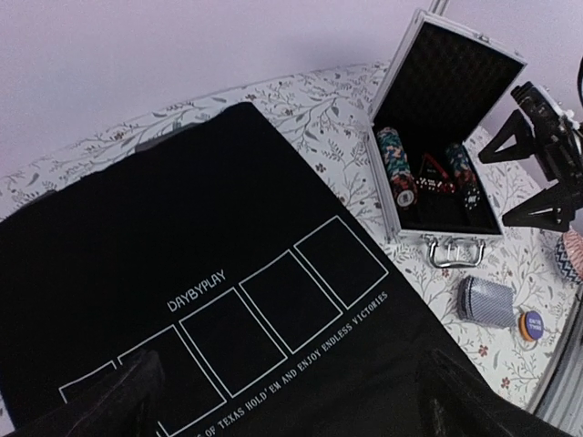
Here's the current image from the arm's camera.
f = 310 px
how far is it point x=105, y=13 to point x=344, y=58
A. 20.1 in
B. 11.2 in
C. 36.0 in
A. 20.1 in
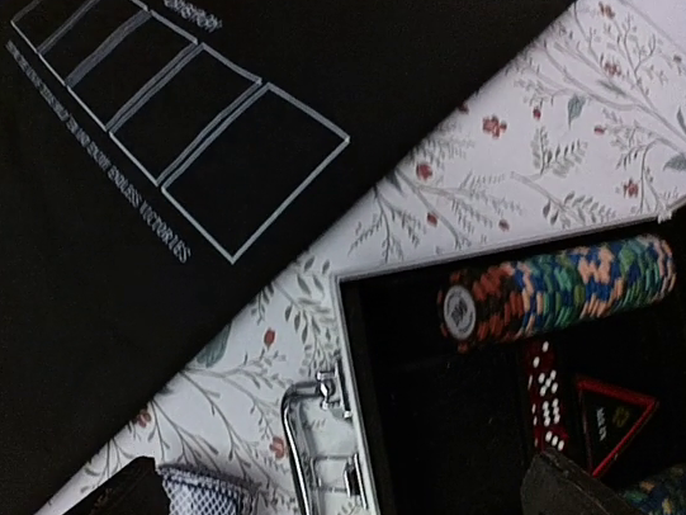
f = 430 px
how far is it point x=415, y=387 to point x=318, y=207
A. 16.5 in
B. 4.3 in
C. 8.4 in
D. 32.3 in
B. 4.3 in
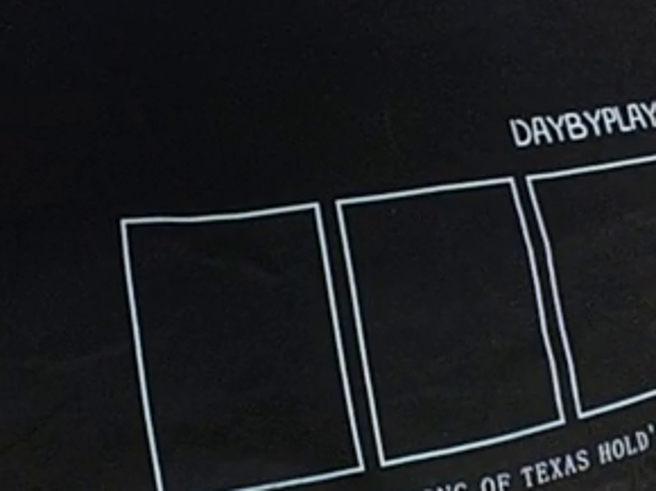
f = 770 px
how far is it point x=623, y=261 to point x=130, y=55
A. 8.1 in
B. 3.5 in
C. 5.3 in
A. 8.1 in
